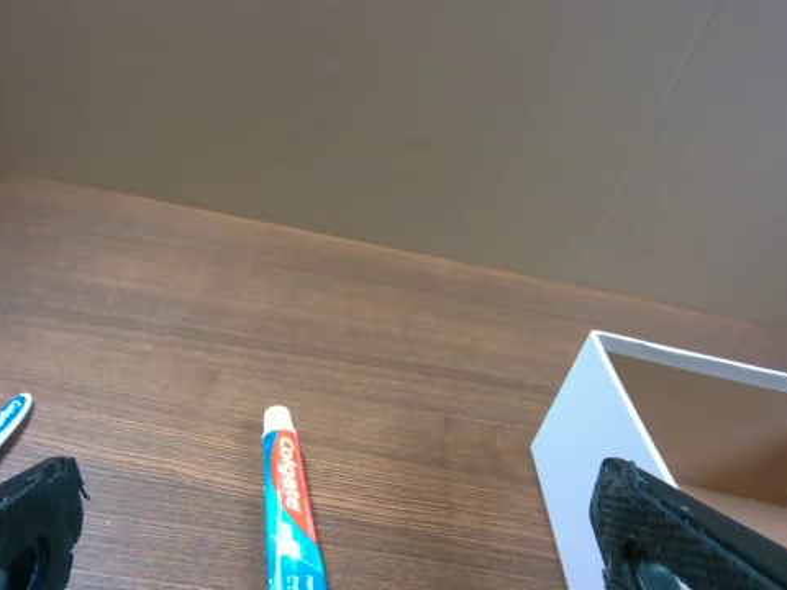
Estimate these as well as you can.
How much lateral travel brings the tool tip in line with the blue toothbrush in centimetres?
left: 19 cm

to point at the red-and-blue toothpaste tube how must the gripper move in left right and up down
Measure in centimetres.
left: 2 cm, down: 15 cm

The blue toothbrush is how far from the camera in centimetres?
30 cm

